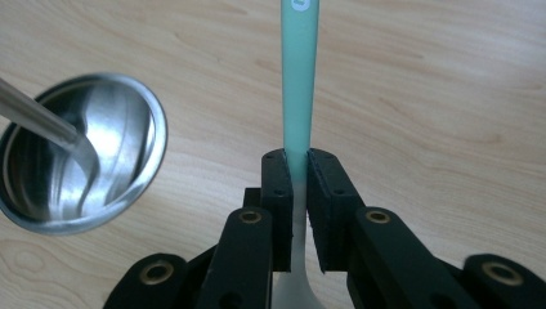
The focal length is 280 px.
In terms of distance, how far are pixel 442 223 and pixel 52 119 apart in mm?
290

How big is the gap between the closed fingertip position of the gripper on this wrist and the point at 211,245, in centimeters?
12.3

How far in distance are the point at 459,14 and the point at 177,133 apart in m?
0.292

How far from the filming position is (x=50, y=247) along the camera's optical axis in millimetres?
209

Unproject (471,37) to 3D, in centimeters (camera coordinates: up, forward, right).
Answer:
(11.0, 26.2, 18.8)

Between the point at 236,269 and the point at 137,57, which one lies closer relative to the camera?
the point at 236,269

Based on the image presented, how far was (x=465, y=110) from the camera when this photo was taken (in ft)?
0.770

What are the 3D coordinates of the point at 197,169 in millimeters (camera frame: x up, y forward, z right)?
(-12, 227, -61)

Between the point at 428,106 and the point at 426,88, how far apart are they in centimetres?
1.8

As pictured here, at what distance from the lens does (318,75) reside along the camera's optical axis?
25.4cm

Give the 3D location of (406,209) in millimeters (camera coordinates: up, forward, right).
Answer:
(-41, 207, 99)

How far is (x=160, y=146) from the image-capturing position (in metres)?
0.233

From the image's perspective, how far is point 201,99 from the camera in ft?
0.822

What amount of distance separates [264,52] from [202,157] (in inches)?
4.64

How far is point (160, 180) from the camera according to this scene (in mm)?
225

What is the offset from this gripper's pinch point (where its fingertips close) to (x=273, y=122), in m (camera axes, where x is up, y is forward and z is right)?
(0.033, 0.126, -0.008)

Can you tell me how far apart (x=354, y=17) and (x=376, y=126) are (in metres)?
0.123

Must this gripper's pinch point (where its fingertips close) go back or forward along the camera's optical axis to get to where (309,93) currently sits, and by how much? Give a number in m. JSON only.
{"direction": "back", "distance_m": 0.024}

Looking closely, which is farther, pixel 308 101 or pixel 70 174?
pixel 70 174

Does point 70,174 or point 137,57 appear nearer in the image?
point 70,174

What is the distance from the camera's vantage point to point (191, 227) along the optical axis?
0.690ft

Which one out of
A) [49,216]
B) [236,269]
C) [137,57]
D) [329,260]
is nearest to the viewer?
[236,269]

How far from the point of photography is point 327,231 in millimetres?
77

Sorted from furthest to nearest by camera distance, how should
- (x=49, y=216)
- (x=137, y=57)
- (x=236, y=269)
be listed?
(x=137, y=57), (x=49, y=216), (x=236, y=269)

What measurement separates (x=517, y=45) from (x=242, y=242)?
1.067 ft

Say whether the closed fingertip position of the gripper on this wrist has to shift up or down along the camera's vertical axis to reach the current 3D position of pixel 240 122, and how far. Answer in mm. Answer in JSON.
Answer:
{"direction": "up", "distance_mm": 33}

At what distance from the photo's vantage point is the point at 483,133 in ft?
0.742
